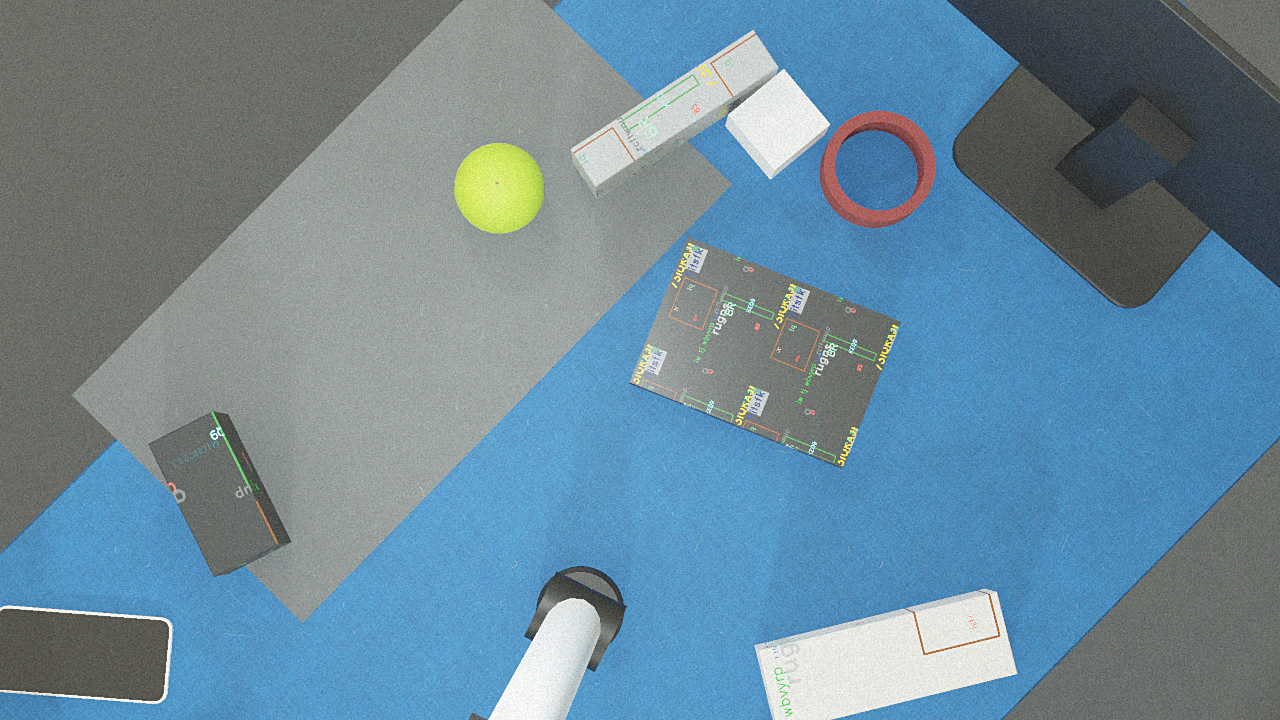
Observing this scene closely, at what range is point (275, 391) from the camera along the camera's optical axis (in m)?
2.027

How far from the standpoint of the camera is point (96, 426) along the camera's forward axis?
2.909m

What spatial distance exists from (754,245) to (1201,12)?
1.140 meters

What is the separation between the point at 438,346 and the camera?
2030mm

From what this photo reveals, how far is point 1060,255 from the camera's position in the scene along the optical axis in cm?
202.8

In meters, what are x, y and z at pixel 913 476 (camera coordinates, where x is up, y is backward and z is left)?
(-0.101, -2.026, -0.236)

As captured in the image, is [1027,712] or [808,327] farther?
[1027,712]

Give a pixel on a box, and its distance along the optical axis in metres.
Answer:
(887, 658), 1.949 metres

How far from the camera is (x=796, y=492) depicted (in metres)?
2.025

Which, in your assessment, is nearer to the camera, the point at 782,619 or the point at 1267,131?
the point at 1267,131

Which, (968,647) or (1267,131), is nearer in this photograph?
(1267,131)

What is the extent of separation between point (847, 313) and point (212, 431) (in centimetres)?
54.5

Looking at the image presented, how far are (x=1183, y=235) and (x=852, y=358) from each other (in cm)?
30.9

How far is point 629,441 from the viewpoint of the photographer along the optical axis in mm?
2027

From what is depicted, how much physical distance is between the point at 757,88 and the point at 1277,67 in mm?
1176

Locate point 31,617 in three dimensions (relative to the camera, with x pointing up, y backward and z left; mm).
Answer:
(-221, -2009, 521)

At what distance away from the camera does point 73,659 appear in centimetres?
200.7

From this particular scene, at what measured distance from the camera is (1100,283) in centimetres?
202.5
